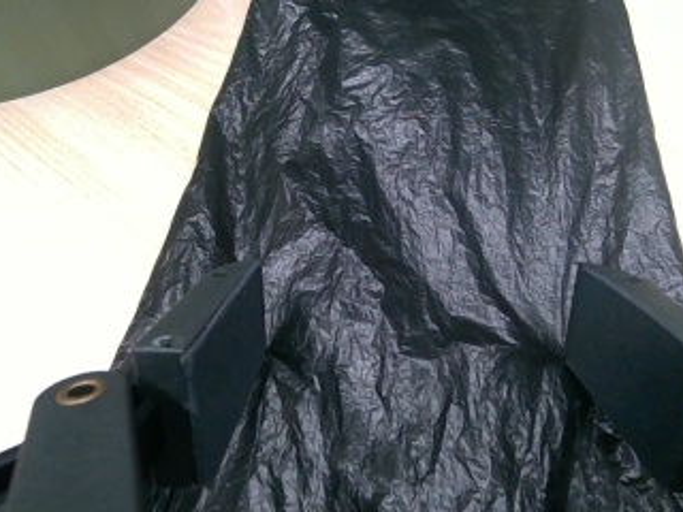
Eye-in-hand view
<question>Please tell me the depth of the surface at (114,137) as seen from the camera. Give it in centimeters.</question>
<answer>I'd estimate 14.3 cm.</answer>
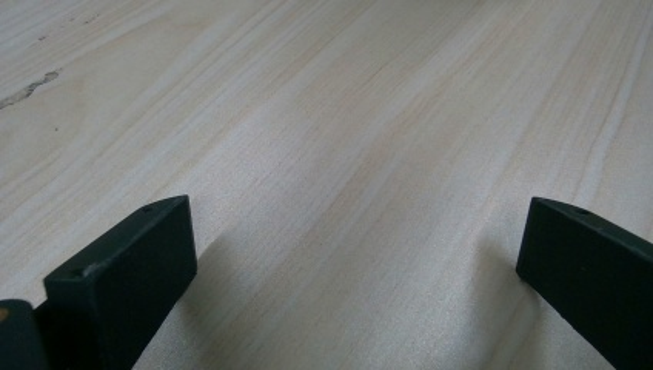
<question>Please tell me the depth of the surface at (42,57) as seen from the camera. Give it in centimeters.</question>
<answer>I'd estimate 13.9 cm.</answer>
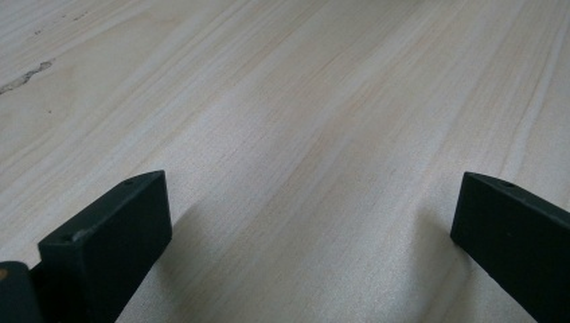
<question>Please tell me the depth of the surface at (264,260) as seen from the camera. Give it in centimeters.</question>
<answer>I'd estimate 9.7 cm.</answer>
